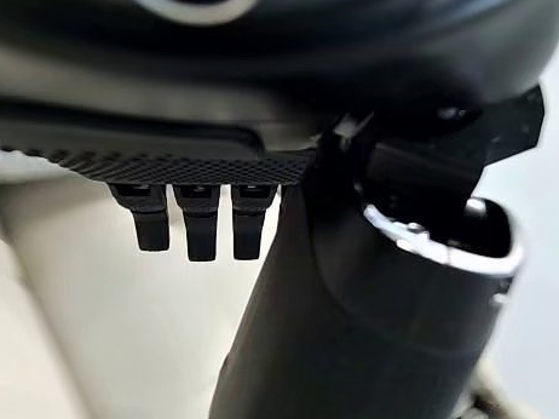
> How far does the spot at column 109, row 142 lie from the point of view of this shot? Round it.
approx. 0.06 m
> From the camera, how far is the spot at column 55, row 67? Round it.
approx. 0.05 m
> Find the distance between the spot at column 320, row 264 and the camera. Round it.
approx. 0.07 m
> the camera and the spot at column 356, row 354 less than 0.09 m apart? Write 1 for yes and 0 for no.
1
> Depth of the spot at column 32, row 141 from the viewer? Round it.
approx. 0.06 m
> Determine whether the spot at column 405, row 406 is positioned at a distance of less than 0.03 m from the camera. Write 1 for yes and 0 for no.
0
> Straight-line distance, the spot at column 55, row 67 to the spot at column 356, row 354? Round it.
approx. 0.07 m
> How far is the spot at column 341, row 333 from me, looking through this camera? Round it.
approx. 0.07 m
